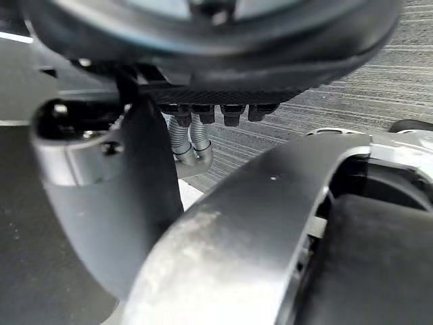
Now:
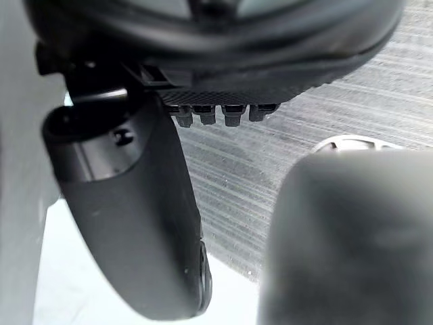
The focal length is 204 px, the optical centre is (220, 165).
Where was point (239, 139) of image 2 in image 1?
[293, 130]
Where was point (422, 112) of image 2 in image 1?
out of view
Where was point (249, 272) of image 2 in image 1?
hidden
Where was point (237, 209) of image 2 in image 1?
hidden
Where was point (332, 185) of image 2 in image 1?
hidden
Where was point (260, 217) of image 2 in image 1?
hidden
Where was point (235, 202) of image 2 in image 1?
hidden
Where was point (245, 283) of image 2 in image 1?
hidden
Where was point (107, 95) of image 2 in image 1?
moved
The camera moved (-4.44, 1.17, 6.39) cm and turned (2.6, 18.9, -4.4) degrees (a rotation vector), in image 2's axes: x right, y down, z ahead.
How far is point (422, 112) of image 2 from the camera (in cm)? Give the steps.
Same point in image 1: out of view, so can't triangulate
Depth by eye ~ 45.6 cm
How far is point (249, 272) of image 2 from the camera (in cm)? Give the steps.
Same point in image 1: hidden, so can't triangulate
Depth by eye ~ 66.1 cm
